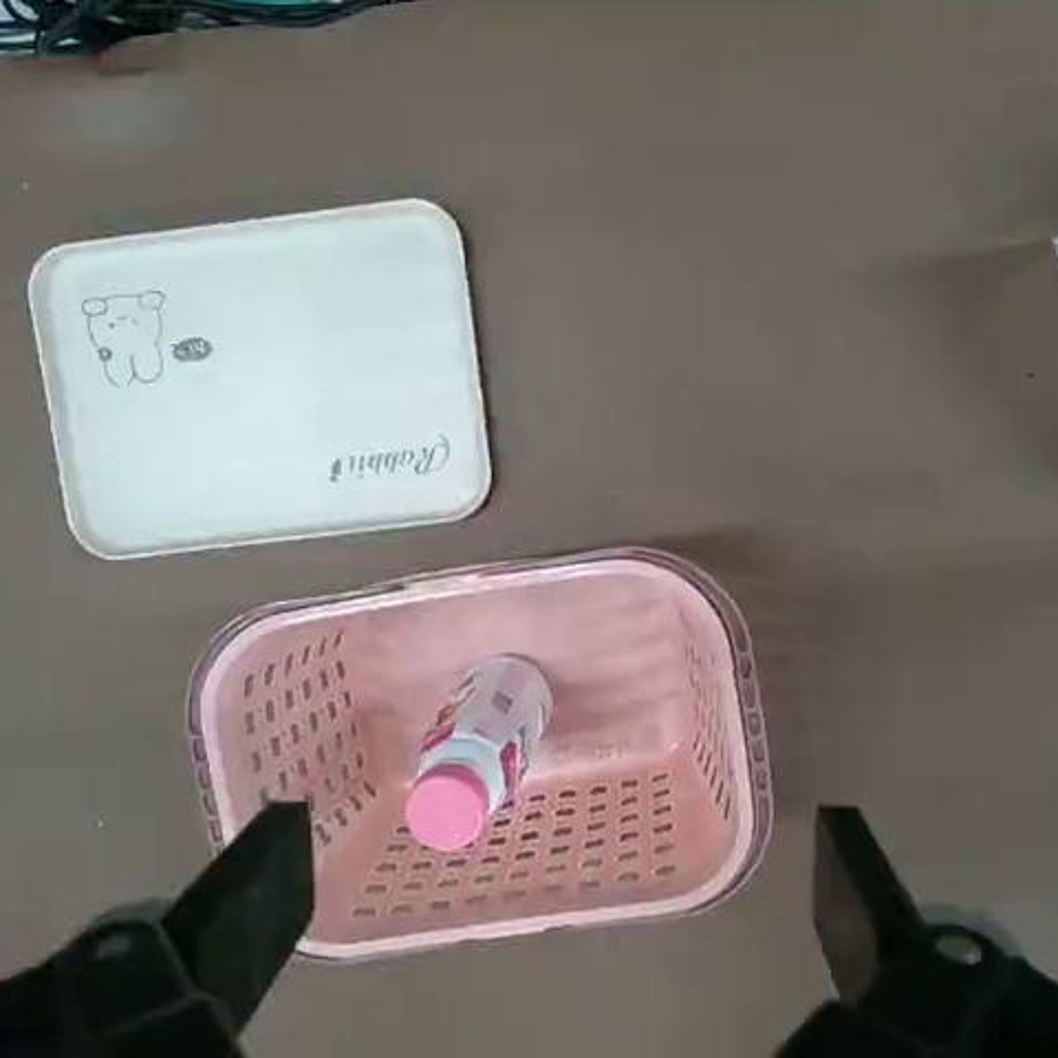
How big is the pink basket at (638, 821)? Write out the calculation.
Physical size ~ 29.8 cm
Edges: (201, 793), (760, 716)
Size in the image = sqrt((760 - 201)**2 + (793 - 716)**2) = 564 px
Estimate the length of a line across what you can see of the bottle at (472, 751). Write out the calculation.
Physical size ~ 5.8 cm
Edges: (431, 730), (523, 777)
Size in the image = sqrt((523 - 431)**2 + (777 - 730)**2) = 103 px
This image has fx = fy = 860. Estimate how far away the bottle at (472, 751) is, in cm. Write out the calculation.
Depth = focal length * physical size / size in the image = 860 * 5.8 / 103 = 48.4 cm
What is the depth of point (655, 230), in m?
0.585
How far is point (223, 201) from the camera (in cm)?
59.1
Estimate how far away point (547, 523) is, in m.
0.606
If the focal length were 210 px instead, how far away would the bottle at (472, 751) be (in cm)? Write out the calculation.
Depth = focal length * physical size / size in the image = 210 * 5.8 / 103 = 11.8 cm
